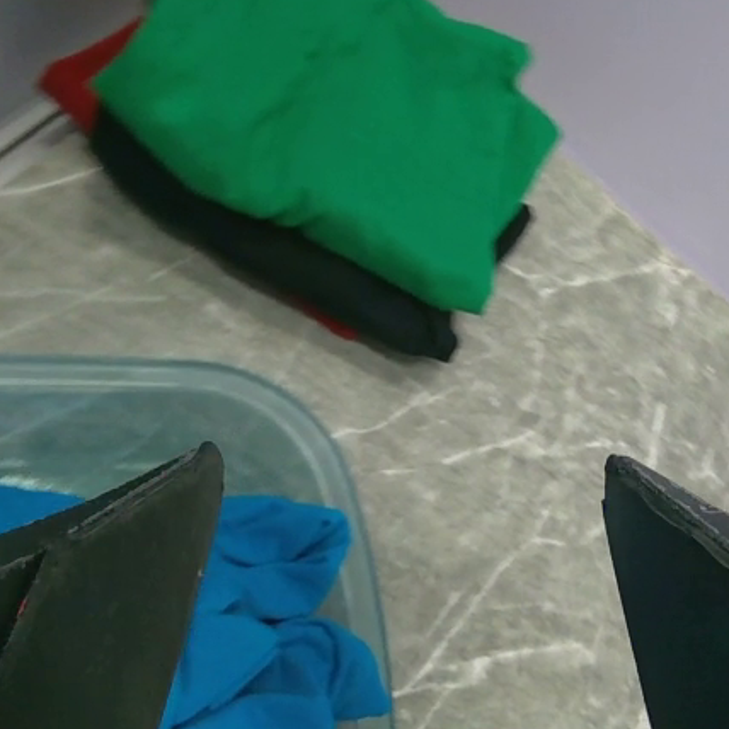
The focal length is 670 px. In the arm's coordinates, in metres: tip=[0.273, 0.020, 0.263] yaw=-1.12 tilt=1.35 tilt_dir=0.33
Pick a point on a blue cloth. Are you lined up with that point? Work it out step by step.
Blue cloth: at (271, 673)
Where the gripper would land, going straight down: (225, 576)
Offset right in the image: about 0.024 m
Offset up in the image: about -0.039 m
Image right, in the arm's axes = (cos(yaw), sin(yaw)) = (cos(-1.12), sin(-1.12)) = (0.436, -0.900)
Image up, in the arm's axes = (-sin(yaw), cos(yaw)) = (0.900, 0.436)
Move = offset right * image right + offset up * image up = 0.024 * (0.436, -0.900) + (-0.039) * (0.900, 0.436) = (-0.025, -0.039) m
New position = tip + move = (0.273, 0.020) + (-0.025, -0.039) = (0.248, -0.019) m
Length of the move = sqrt((-0.025)^2 + (-0.039)^2) = 0.046 m
Lined up (within 0.02 m)? 0.046 >= 0.02, so no
